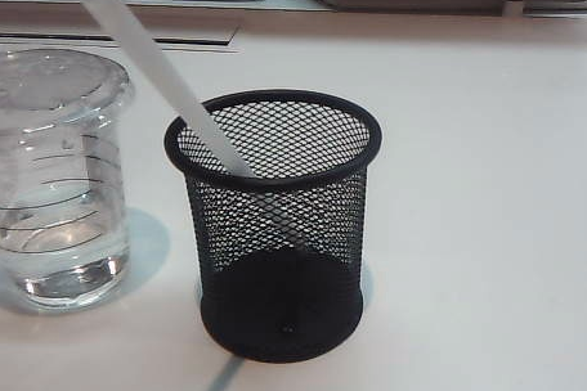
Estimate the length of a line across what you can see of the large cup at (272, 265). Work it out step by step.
Physical span: about 12.7 cm
Opposite edges: (272, 90), (272, 362)
Apparent span = 362 - 90 = 272 px
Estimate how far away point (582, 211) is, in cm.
37.4
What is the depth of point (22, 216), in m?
0.260
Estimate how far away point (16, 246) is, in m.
0.274
